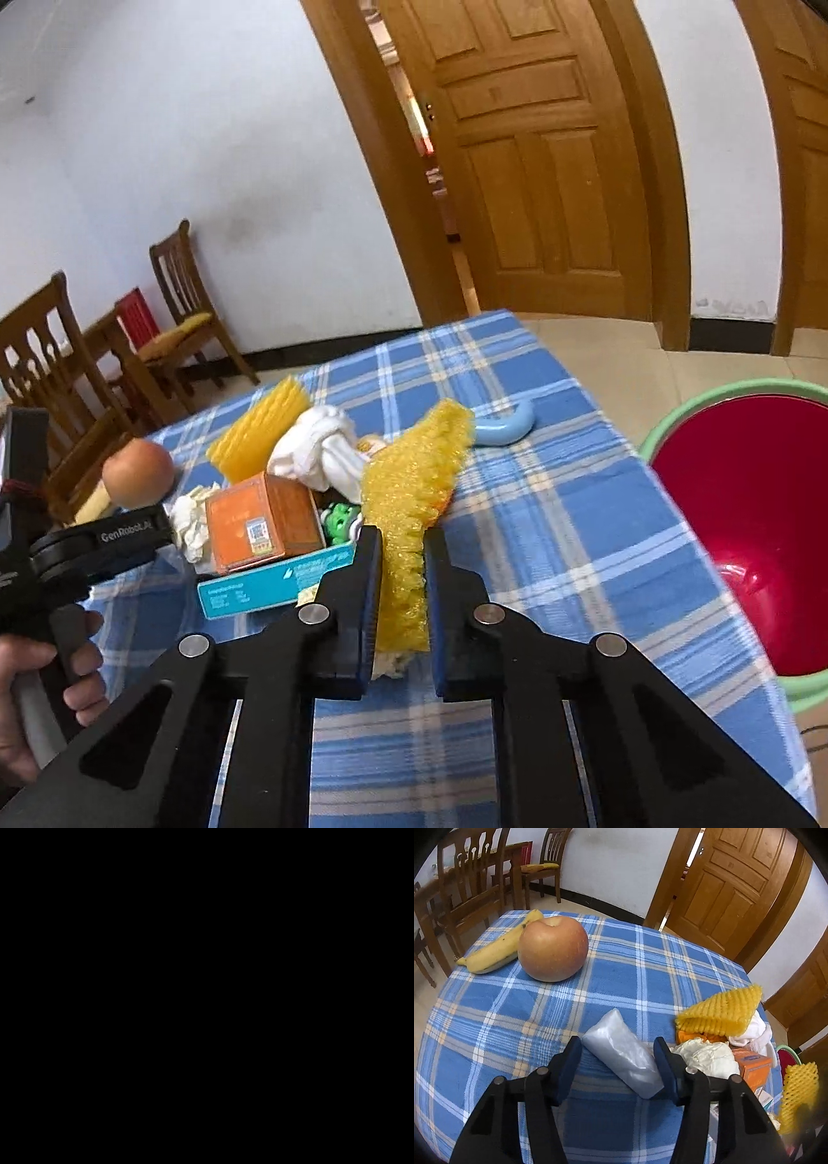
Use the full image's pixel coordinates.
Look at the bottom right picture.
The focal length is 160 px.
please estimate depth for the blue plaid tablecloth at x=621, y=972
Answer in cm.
Approximately 19.0 cm.
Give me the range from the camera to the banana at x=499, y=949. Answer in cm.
Close to 13.4 cm.
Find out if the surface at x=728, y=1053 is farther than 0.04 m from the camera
Yes
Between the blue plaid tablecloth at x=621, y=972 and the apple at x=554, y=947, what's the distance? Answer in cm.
Roughly 9.1 cm.
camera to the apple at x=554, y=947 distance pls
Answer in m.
Close to 0.120 m.
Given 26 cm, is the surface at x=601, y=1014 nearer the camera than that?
Yes
